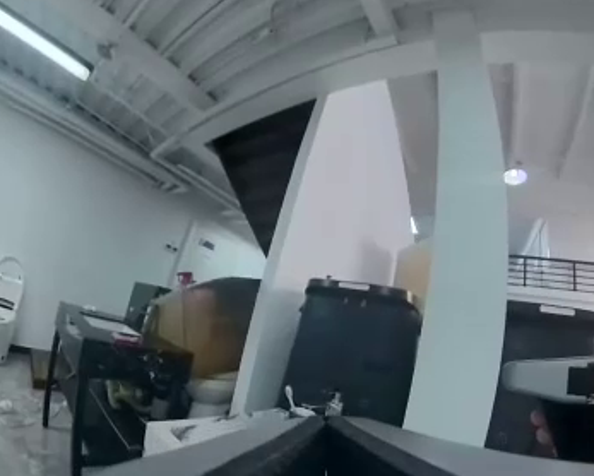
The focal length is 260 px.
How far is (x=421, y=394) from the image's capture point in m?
0.531

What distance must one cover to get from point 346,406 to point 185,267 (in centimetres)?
377.0

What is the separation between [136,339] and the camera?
993 millimetres

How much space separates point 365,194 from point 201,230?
9.975ft

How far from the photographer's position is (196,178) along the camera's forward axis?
3494 mm

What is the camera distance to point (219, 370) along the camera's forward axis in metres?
1.269

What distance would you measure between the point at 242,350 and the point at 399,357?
92.4 centimetres

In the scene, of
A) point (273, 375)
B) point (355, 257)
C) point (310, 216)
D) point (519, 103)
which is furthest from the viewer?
point (519, 103)

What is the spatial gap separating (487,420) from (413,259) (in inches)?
82.09

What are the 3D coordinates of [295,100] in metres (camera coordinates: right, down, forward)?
(-0.026, -1.076, 1.963)

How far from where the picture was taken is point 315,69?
1652mm

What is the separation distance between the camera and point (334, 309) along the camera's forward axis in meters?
1.075

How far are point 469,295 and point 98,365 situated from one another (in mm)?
1272

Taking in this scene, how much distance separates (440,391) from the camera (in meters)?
0.510

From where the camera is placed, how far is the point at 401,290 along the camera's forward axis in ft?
3.135

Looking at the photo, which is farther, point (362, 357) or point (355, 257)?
point (355, 257)

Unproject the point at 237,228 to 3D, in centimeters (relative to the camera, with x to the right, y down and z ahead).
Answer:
(-115.2, -19.5, 500.3)

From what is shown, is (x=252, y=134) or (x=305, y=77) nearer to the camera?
(x=305, y=77)

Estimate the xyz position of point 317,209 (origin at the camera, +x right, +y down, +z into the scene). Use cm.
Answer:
(12.7, -17.9, 163.6)

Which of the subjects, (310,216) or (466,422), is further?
(310,216)

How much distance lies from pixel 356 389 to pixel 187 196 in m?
4.078

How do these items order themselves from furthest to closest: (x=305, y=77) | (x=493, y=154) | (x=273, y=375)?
(x=305, y=77)
(x=273, y=375)
(x=493, y=154)

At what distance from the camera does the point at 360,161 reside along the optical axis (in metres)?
2.226
